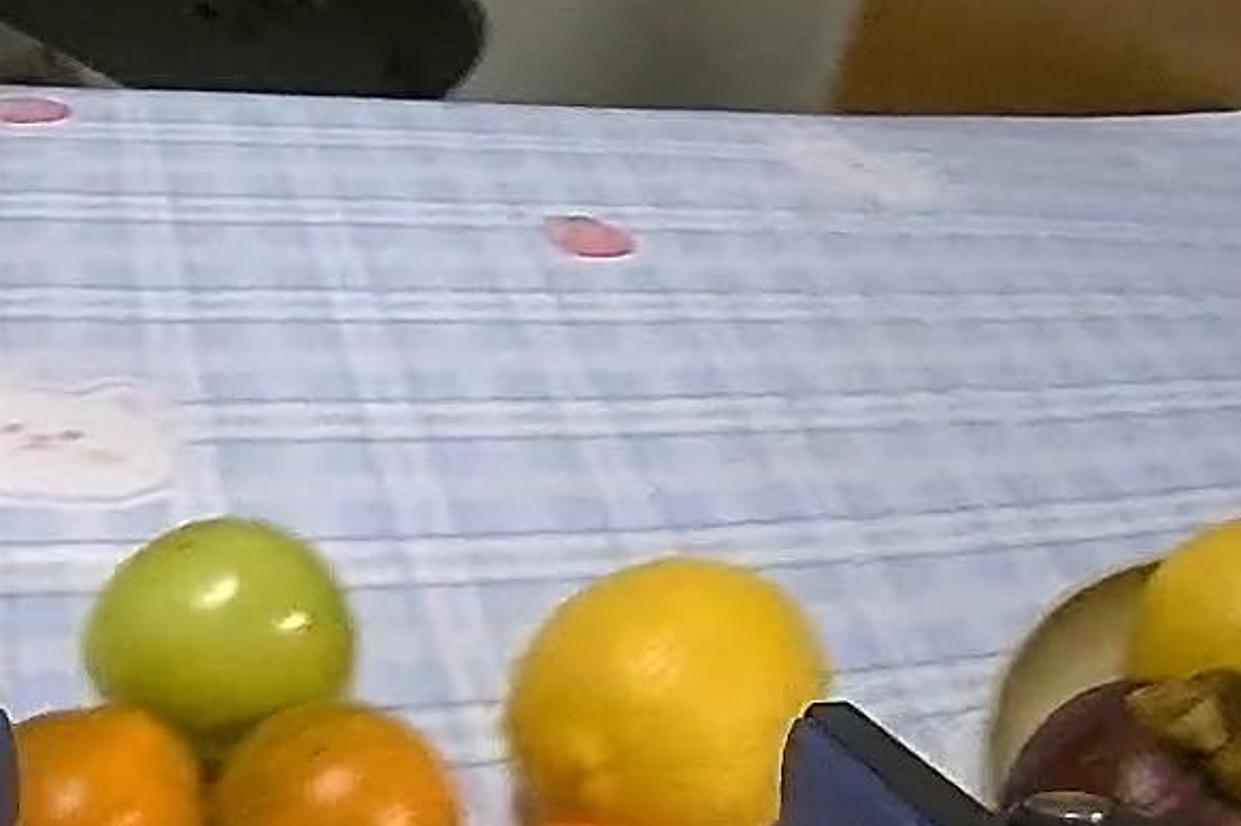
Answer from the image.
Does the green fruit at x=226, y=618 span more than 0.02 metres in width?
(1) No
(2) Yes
(2)
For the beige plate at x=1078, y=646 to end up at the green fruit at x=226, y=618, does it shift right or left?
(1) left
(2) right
(1)
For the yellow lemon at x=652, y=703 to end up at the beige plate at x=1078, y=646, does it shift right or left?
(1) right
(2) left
(1)
